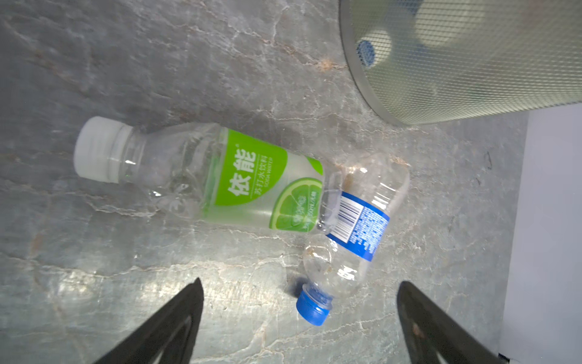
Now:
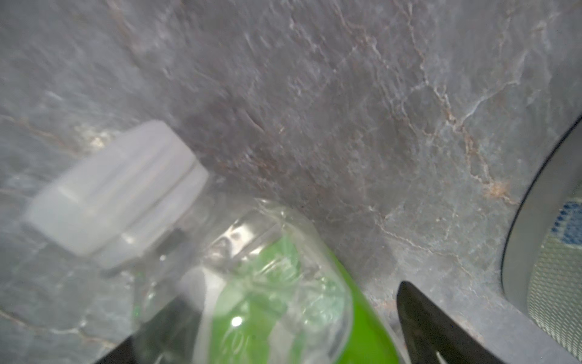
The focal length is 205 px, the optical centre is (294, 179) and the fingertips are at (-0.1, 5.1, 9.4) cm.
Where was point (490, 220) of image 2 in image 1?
[337, 83]
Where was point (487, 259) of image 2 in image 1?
[356, 106]
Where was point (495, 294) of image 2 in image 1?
[382, 125]
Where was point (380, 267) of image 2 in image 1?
[292, 142]
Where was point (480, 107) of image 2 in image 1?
[277, 27]
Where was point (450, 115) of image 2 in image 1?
[264, 40]
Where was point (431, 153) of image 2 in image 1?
[269, 64]
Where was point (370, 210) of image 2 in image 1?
[259, 111]
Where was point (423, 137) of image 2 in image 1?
[258, 58]
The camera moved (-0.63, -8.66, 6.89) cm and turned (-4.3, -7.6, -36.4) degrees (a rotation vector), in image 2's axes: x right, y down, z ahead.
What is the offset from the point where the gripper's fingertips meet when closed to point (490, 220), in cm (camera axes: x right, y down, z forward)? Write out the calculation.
In image 1: (337, 83)
Lens distortion: small, but non-square pixels can throw off triangulation
Depth by eye ≈ 14.4 cm
Right of the camera ≈ 13.7 cm
Down from the camera ≈ 2.7 cm
Offset = (right, down, depth) - fingertips = (13.7, 2.7, 14.4) - (-0.1, 5.1, 9.4) = (13.8, -2.4, 5.0) cm
Is that point where the fingertips would close? no
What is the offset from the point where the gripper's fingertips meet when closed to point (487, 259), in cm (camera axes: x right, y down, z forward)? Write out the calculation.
In image 1: (356, 106)
Lens distortion: small, but non-square pixels can throw off triangulation
Depth by eye ≈ 15.9 cm
Right of the camera ≈ 14.9 cm
Down from the camera ≈ 5.8 cm
Offset = (right, down, depth) - fingertips = (14.9, 5.8, 15.9) - (-0.1, 5.1, 9.4) = (15.0, 0.7, 6.5) cm
Is that point where the fingertips would close? no
